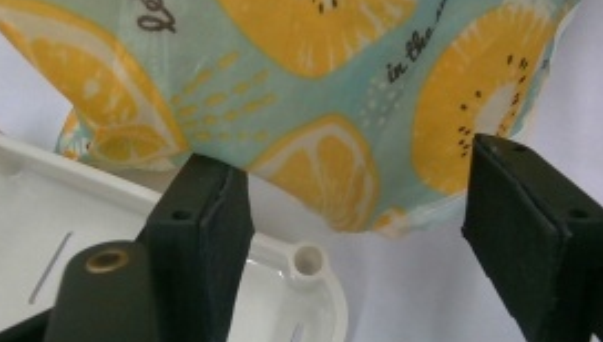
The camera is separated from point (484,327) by 0.231 m.
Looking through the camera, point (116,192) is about 0.214 m away.
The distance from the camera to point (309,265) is 0.202 m.
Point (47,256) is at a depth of 0.234 m.
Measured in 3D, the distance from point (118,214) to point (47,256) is 0.037 m.
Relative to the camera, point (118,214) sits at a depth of 0.239 m.
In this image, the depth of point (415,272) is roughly 0.238 m.
